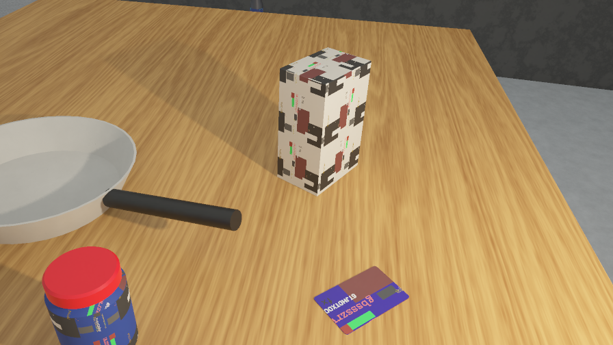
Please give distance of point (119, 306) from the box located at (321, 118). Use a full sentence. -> Measured in 3D, the distance from point (119, 306) to the box located at (321, 118) is 30.2 cm.
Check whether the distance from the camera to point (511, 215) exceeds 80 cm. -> nope
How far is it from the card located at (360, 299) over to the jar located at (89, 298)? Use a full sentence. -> The card located at (360, 299) and the jar located at (89, 298) sit about 25.7 cm from each other.
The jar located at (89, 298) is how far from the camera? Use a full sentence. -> Judging by eye, the jar located at (89, 298) is 37.0 cm from the camera.
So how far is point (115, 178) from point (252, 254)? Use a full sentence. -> The direct distance between point (115, 178) and point (252, 254) works out to 23.1 cm.
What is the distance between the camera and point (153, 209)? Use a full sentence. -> From where the picture was taken, point (153, 209) is about 52.2 cm away.
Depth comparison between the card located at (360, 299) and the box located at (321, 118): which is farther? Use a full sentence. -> As for the card located at (360, 299) and the box located at (321, 118), the farther away is the box.
